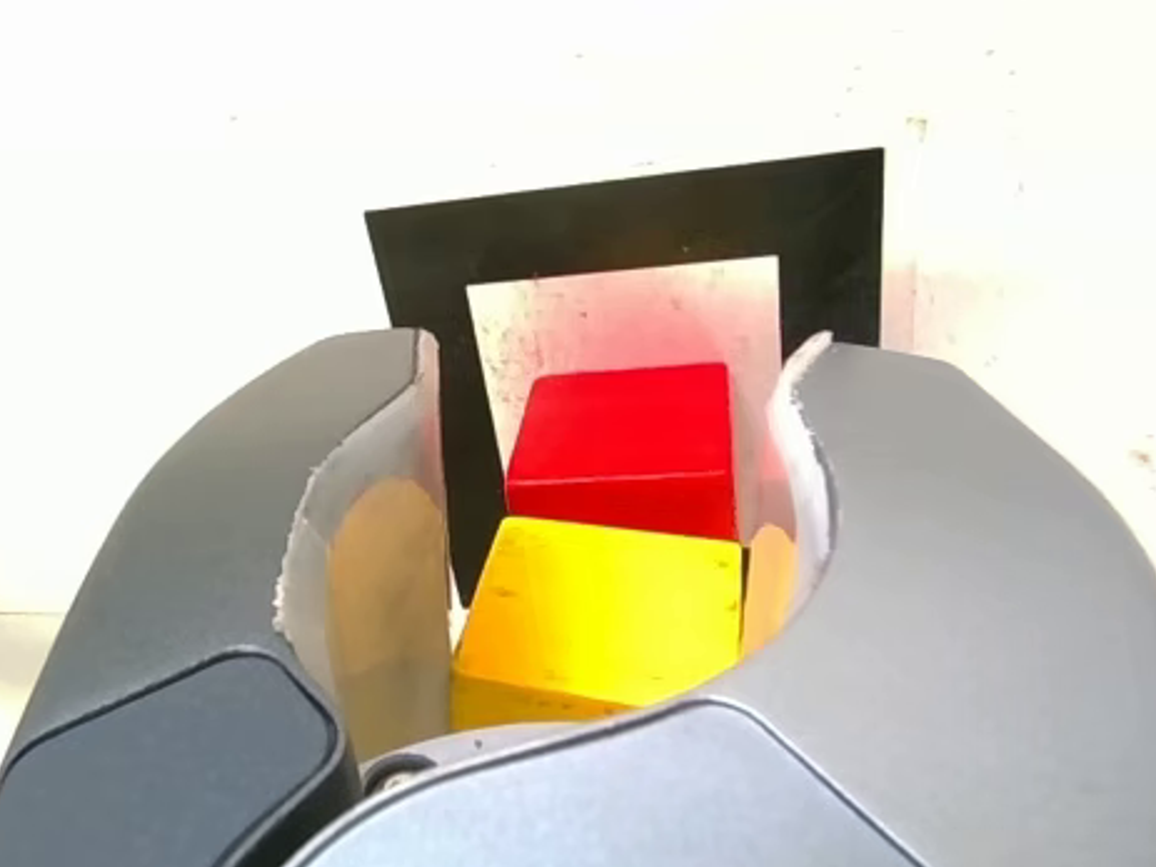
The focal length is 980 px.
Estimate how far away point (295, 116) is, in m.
0.191
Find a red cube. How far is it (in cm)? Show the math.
Position in the image: (625, 450)
Edges: (513, 450), (732, 450)
Apparent span = 732 - 513 = 219 px
Real span ~ 4.0 cm
Distance = focal length * real span / apparent span = 980 * 4.0 / 219 = 17.9 cm
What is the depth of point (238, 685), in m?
0.071
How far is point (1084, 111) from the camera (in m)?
0.159
